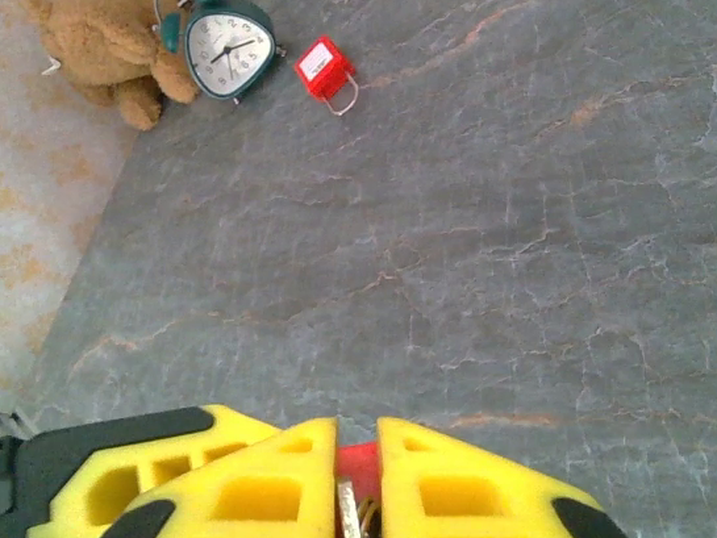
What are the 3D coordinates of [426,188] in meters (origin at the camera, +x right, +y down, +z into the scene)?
(0.044, -0.052, 0.331)

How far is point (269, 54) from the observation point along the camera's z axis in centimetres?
46.9

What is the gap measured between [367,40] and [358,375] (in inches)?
10.85

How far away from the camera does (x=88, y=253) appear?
0.60 m

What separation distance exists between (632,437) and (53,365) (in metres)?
0.57

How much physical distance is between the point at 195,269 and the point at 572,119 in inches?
12.96

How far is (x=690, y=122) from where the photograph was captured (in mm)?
247

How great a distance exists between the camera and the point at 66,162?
0.65 meters

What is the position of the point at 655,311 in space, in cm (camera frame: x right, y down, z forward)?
(13.4, 1.9, 23.0)

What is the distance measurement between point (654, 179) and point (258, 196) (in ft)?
0.98

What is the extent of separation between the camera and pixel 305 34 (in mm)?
479

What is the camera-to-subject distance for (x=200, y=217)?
483 millimetres

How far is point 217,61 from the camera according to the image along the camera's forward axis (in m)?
0.47

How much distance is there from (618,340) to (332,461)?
20.2cm

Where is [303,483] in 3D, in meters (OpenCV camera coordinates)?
(-0.007, 0.029, 0.069)

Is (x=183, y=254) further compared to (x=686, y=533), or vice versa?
(x=183, y=254)

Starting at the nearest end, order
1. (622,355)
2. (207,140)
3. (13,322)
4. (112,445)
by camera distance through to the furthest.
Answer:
(112,445) → (622,355) → (207,140) → (13,322)

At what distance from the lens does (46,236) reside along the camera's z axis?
644mm

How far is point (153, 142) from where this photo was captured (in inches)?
23.55

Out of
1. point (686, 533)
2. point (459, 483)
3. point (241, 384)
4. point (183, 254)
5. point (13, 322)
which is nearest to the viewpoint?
point (459, 483)

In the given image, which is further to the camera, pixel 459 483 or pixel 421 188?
pixel 421 188

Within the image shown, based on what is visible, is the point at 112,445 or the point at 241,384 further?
the point at 241,384

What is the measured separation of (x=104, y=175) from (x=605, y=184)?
2.077 ft
